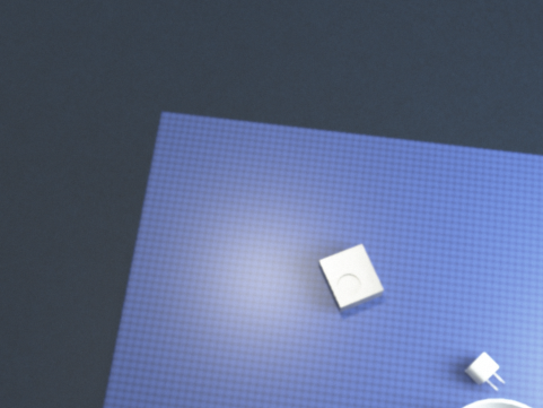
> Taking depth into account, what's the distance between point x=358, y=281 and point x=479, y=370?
Approximately 182 millimetres
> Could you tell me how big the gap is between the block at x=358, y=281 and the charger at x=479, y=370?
Approximately 139 millimetres
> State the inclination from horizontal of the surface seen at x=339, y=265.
Approximately 0°
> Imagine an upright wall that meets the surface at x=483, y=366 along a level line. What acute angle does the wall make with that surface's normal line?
Approximately 0°
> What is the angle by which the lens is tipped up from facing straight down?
Approximately 22°
